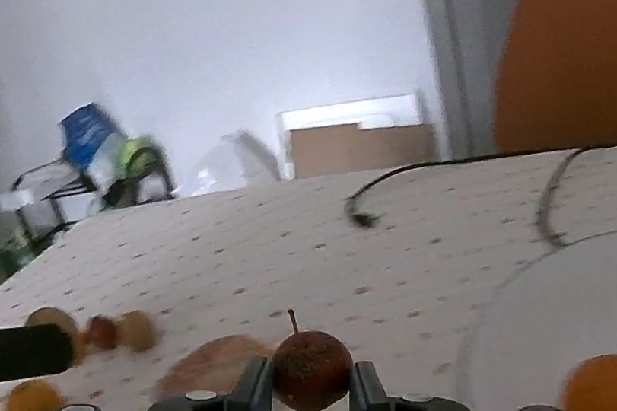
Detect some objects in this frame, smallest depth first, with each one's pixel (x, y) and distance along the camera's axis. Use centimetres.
- brown oval food: [217, 366]; 30.7 cm
- small brown fruit: [136, 329]; 36.3 cm
- small brown fruit: [102, 334]; 36.9 cm
- white plastic bag: [237, 161]; 174.7 cm
- cardboard box: [337, 148]; 178.4 cm

